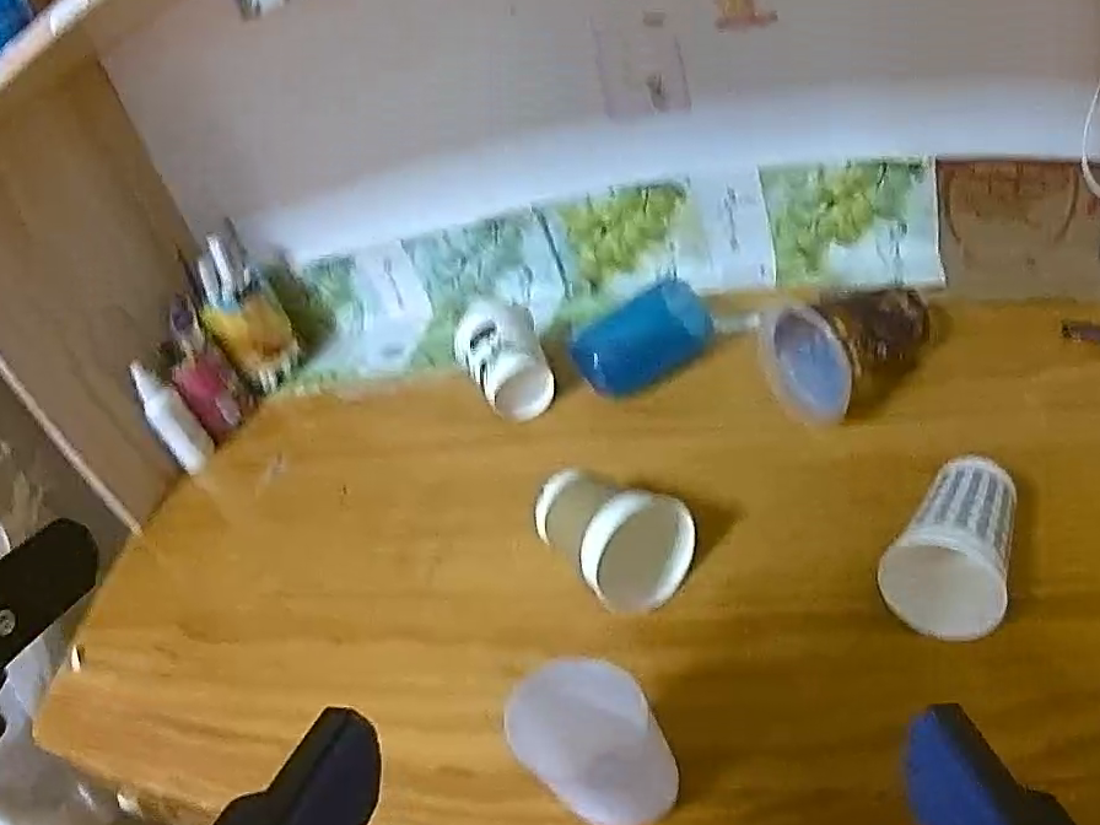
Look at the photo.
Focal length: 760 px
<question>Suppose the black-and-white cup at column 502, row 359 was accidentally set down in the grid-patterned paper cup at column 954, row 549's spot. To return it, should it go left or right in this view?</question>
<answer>Left.</answer>
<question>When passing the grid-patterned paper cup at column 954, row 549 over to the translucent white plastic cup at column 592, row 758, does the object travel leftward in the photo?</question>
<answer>Yes.</answer>
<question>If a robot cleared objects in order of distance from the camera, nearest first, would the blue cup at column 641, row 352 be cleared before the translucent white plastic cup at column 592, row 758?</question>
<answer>No.</answer>
